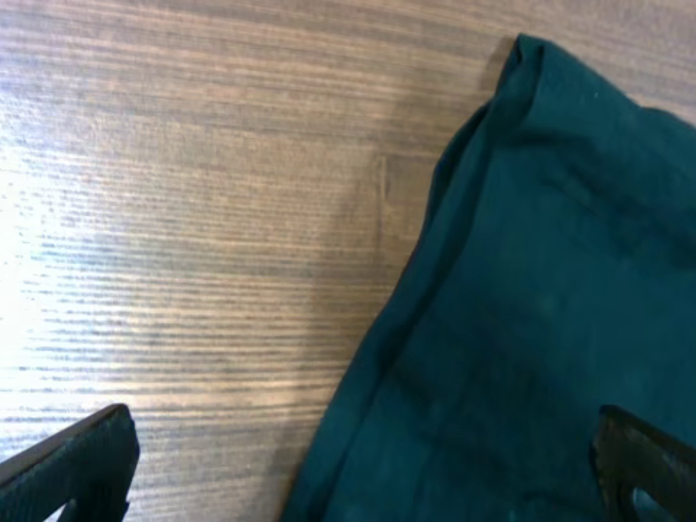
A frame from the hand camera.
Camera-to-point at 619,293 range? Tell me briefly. The point at 619,293 lies at roughly 208mm from the camera.
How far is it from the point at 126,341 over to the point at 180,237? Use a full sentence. The vector from the point at 126,341 to the point at 180,237 has a length of 37mm.
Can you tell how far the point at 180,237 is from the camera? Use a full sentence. The distance between the camera and the point at 180,237 comes out to 160mm.
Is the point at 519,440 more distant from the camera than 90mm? yes
